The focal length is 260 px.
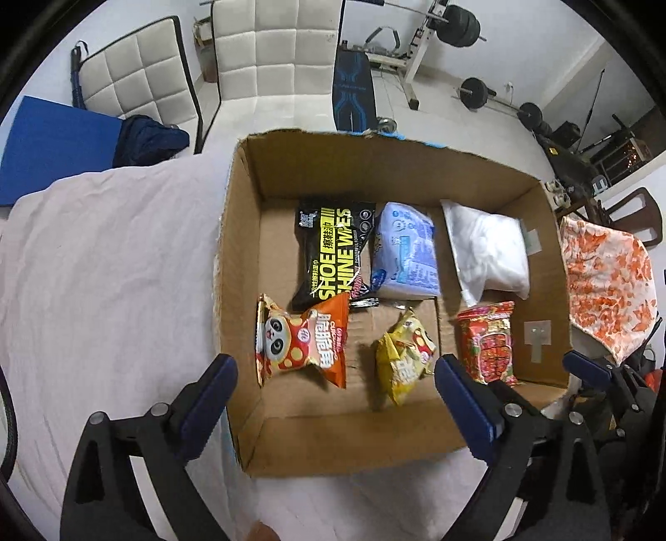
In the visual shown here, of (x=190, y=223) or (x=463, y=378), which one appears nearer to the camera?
(x=463, y=378)

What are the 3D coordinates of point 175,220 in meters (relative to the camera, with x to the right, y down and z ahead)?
(-0.189, -0.073, 0.256)

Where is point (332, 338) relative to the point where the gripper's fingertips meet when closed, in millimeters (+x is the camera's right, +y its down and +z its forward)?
(-2, 14, 83)

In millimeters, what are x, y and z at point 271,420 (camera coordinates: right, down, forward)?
(-63, 138, 223)

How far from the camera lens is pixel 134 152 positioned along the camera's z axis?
1.679 feet

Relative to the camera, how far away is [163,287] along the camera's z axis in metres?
0.24

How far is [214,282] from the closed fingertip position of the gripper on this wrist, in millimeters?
85

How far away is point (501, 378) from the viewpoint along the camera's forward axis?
0.24 metres

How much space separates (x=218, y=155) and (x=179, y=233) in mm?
117

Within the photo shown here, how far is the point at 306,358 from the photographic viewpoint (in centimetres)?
19.6

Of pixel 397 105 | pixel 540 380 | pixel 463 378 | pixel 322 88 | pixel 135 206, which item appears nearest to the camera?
pixel 463 378

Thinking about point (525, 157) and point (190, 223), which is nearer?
point (190, 223)

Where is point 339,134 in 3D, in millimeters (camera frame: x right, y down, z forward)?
(4, -116, 178)

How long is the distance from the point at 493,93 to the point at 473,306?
2.43 metres

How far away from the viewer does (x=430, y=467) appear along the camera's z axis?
0.24 meters

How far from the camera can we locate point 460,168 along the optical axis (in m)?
0.22

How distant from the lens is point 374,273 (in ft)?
0.89

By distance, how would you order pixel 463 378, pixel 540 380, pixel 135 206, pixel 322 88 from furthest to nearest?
pixel 322 88 → pixel 135 206 → pixel 540 380 → pixel 463 378

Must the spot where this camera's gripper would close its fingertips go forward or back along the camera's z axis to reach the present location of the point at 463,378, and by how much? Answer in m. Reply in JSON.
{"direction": "back", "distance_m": 0.044}

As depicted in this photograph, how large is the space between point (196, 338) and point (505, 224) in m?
0.36

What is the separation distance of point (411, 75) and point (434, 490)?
2055mm

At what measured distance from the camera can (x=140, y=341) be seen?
0.22 m

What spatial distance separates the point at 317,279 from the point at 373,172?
0.385 feet

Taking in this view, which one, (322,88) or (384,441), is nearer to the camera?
(384,441)

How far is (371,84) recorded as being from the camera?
3.615 ft

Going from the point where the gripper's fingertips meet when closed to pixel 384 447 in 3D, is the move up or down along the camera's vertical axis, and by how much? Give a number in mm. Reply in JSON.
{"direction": "down", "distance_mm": 92}

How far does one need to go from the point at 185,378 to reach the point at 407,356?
225 mm
